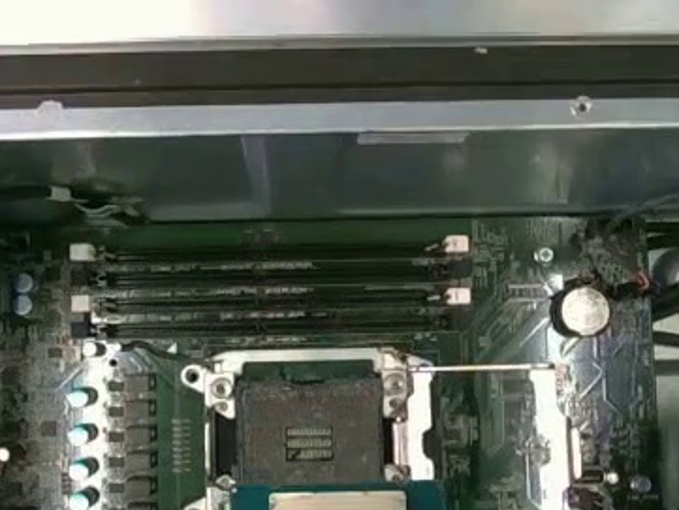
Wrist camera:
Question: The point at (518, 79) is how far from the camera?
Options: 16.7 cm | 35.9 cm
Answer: 16.7 cm

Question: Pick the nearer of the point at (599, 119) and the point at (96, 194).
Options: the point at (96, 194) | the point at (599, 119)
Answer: the point at (599, 119)

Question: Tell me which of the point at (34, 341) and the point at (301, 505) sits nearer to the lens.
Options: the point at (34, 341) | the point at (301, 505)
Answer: the point at (301, 505)

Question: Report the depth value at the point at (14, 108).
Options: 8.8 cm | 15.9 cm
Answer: 15.9 cm

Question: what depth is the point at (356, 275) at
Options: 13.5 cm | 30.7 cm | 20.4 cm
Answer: 30.7 cm

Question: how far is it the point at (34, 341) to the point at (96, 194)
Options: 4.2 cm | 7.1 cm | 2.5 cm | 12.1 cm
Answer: 7.1 cm

